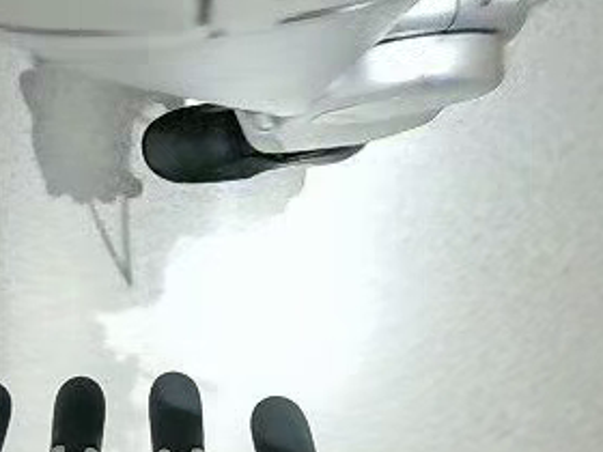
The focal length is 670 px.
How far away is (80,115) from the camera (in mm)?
566

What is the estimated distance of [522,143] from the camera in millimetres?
642

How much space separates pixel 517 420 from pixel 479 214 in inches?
6.96

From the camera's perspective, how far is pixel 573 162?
2.130 feet

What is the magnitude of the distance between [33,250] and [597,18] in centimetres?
49.1

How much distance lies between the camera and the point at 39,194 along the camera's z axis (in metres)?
0.562

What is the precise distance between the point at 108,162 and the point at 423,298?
29.1 centimetres

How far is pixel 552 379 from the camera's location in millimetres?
651

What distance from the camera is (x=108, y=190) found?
574 mm

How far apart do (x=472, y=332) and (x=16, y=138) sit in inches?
16.63

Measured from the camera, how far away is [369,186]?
0.620 meters

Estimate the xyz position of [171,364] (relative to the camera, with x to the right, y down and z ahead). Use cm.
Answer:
(-11.1, 12.3, 58.9)

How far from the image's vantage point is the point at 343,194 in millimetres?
616

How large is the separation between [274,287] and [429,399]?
160 millimetres

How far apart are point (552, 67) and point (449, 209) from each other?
0.134m

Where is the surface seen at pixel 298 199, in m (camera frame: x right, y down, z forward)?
(-0.004, -0.023, 0.609)

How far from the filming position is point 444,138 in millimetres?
630

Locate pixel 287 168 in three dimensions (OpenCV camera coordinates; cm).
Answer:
(-1.4, -4.9, 60.6)
